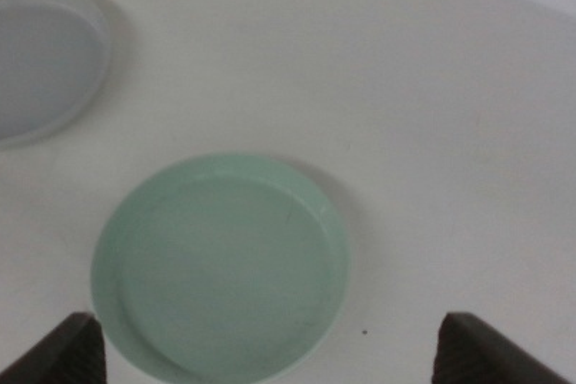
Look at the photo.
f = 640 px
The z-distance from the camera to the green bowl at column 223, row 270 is 46.8 cm.
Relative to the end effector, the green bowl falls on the left.
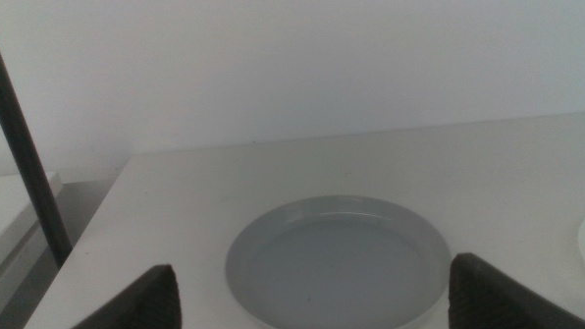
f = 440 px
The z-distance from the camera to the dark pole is 39.6 cm.
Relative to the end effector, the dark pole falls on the left.
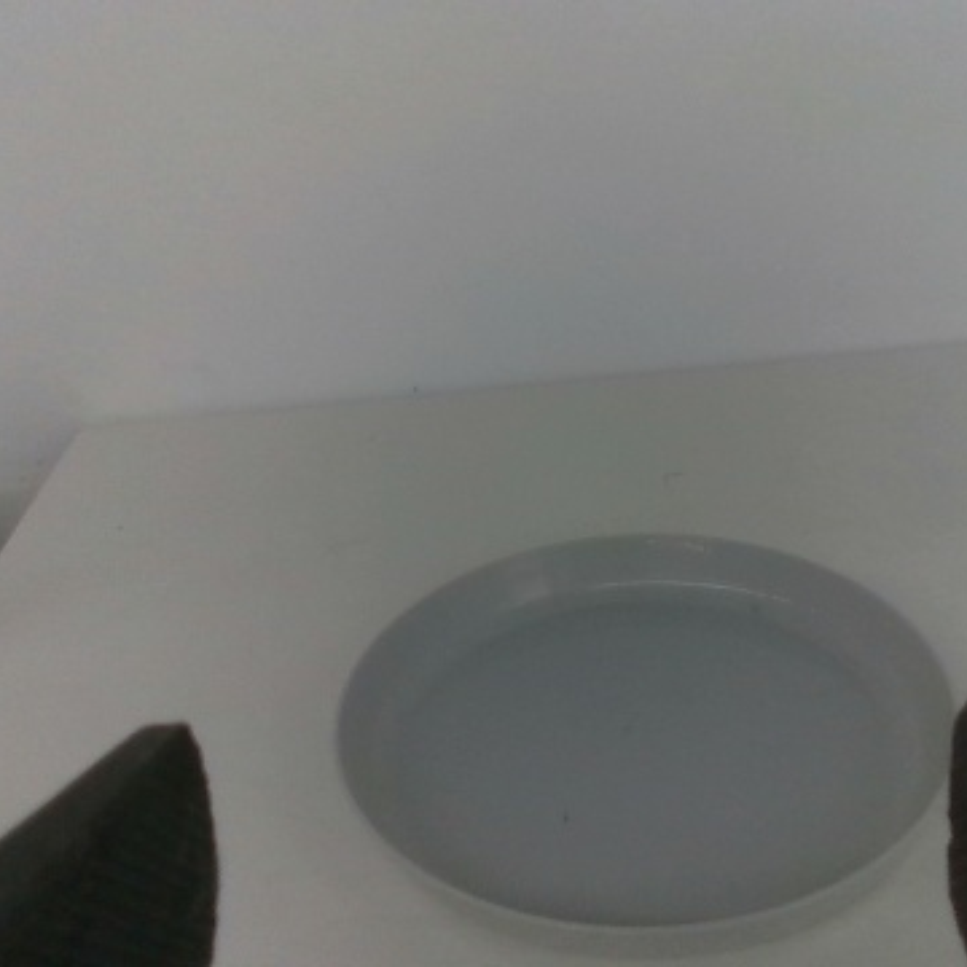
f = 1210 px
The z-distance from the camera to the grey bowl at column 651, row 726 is 38.6 cm.
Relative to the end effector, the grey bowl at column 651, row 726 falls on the right.
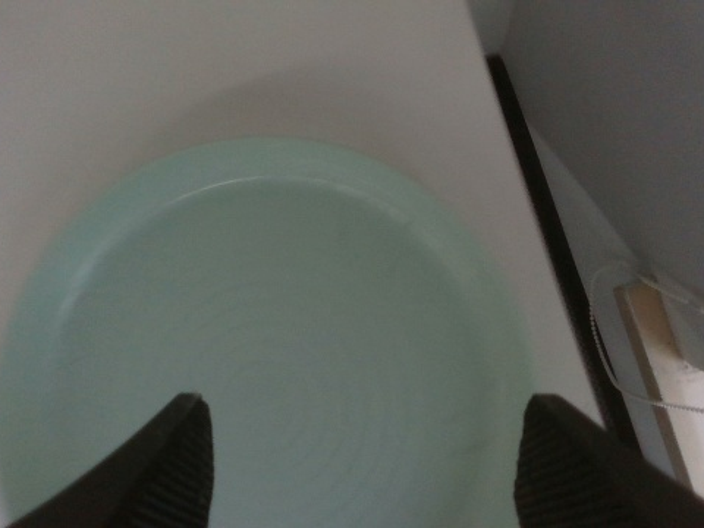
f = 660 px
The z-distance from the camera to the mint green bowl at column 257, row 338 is 23.7 cm.
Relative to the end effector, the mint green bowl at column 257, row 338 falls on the left.
